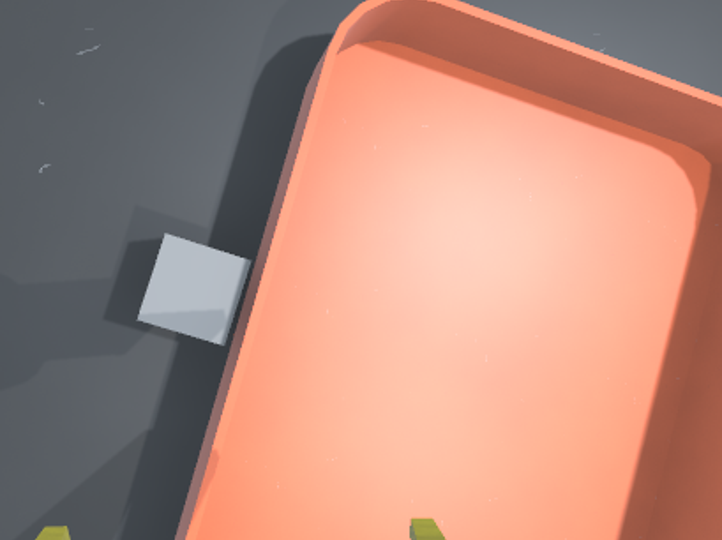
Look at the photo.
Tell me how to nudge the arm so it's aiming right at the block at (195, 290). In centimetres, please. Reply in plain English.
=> To line the gripper up with the block at (195, 290), it should move 2.2 centimetres to the left and 0.0 centimetres up.
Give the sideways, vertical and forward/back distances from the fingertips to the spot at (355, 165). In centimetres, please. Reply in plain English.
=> The displacement from the fingertips to the spot at (355, 165) in the end-effector frame is 4.2 centimetres to the right, 2.8 centimetres up and 16.1 centimetres forward.
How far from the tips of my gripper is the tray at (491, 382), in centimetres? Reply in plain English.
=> Distance from the fingertips to the tray at (491, 382): 17.2 centimetres.
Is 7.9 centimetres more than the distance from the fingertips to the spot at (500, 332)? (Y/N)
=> N.
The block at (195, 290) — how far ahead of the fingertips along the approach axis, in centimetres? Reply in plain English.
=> Measured along the approach axis, the fingertips are short of the block at (195, 290) by 10.4 centimetres.
